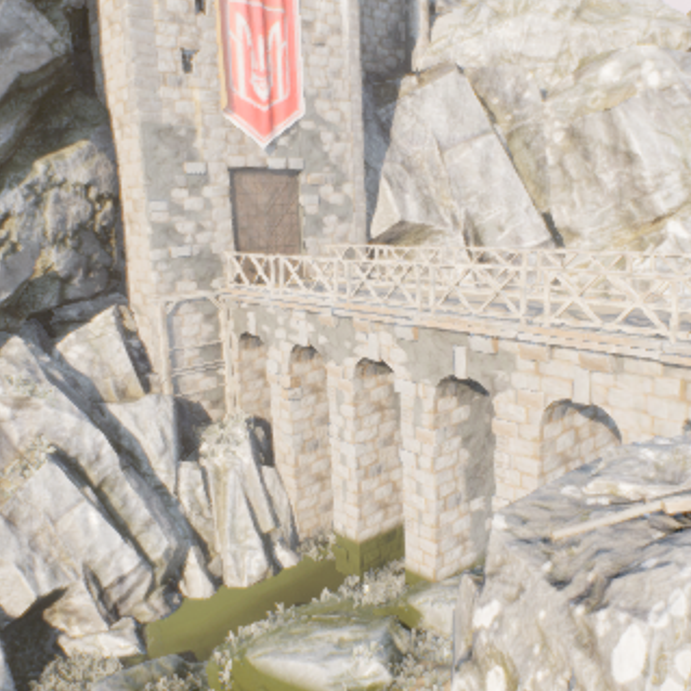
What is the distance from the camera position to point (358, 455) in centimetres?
1949

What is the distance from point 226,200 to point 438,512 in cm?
1247

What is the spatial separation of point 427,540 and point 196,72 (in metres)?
15.9

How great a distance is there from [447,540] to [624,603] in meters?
14.6

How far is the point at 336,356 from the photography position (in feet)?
63.7

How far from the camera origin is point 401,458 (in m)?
17.9

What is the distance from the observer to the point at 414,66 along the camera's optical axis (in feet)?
103

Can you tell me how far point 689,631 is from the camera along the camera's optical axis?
362cm

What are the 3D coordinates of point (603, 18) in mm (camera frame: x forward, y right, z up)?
(32671, 12267, 15546)

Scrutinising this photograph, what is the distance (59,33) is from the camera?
2075 centimetres

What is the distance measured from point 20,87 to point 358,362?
41.1 ft

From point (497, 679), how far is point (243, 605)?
16646mm

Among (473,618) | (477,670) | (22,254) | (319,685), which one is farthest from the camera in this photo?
(22,254)

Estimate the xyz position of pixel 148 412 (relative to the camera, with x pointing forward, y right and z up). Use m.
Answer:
(21.24, -6.00, -2.04)

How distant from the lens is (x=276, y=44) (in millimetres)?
23561

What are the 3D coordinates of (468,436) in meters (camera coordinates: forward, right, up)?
(17.88, 3.20, -2.34)

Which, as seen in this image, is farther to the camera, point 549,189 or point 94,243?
point 549,189

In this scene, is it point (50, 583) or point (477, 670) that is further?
point (50, 583)

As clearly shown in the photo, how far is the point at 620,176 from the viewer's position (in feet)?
94.9

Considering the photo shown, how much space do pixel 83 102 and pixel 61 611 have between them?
15.2m

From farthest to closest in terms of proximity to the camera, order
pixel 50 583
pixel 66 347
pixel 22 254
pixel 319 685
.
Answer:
1. pixel 66 347
2. pixel 22 254
3. pixel 50 583
4. pixel 319 685

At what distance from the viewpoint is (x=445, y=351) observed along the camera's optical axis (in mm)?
16247

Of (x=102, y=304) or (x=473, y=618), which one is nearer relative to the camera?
(x=473, y=618)
